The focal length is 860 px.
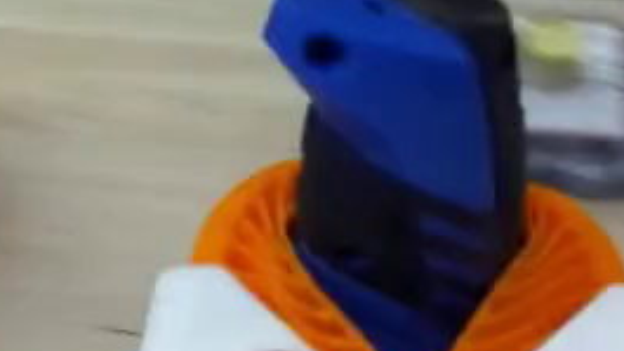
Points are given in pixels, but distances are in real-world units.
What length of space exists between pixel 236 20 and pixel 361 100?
57.0 cm

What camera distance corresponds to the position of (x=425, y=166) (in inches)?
6.33

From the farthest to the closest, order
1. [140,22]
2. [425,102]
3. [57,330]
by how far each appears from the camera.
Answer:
[140,22]
[57,330]
[425,102]

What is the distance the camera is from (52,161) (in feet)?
2.037

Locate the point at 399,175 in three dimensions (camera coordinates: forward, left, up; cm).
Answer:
(16.2, -1.7, 0.0)

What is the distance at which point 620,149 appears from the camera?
0.517 meters

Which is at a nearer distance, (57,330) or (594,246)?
(594,246)

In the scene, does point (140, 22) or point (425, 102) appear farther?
point (140, 22)

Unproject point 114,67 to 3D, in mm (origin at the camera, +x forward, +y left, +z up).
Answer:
(692, 154, 85)

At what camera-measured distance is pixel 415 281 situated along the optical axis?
6.59 inches

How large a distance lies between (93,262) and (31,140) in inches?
5.41

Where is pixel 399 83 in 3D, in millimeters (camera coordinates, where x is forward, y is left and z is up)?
(155, -16, 17)

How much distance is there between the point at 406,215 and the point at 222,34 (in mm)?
561

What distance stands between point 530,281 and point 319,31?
0.060 meters

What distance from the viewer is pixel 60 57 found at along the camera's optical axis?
2.322 ft

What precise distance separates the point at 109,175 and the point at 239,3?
21.1cm

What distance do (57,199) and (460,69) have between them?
48.4cm

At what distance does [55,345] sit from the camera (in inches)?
20.00

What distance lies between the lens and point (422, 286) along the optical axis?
0.167 meters

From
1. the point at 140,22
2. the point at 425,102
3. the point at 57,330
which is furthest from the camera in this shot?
the point at 140,22

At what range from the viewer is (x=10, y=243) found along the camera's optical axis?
57.0cm

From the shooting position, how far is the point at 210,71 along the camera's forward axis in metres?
0.674

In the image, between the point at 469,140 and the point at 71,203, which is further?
the point at 71,203
